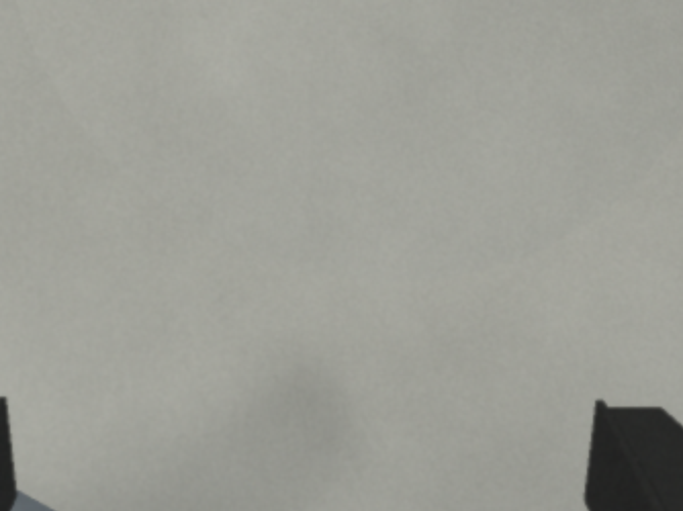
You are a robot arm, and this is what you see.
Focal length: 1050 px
Say how far the spot at (203, 101) is from the plate at (330, 125). [mm] A rough figure will do. Digits only.
Answer: 21
How far into the scene is the plate at (330, 125), counting from the camera? [mm] A rough figure will do. Digits only.
Answer: 173
What distance is the spot at (557, 326) from the camera at? [mm] A rough figure will do. Digits only.
Answer: 172
does the camera sit more than 100 mm from the spot at (559, 364)
Answer: Yes
